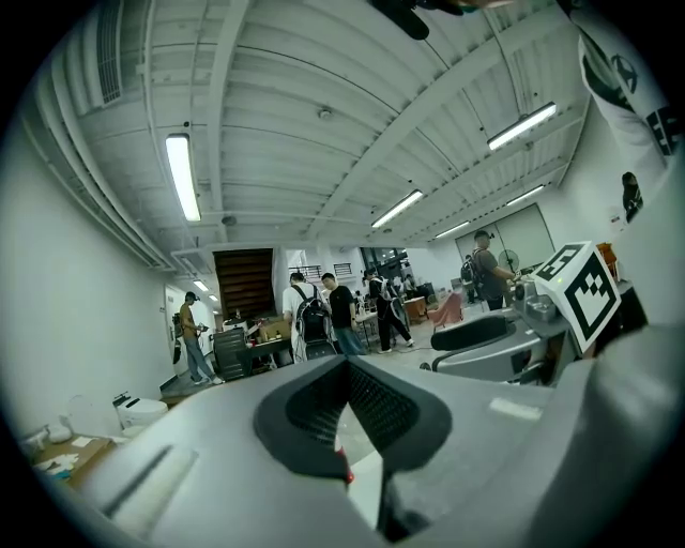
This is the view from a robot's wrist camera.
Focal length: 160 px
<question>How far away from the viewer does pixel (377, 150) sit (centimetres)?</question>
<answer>157 cm</answer>
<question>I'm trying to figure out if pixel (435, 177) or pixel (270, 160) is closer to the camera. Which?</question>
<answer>pixel (270, 160)</answer>
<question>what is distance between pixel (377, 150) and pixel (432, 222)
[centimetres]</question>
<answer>348 cm</answer>
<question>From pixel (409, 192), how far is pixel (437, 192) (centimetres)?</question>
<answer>63 cm</answer>
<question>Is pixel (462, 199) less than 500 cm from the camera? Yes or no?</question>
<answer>yes</answer>
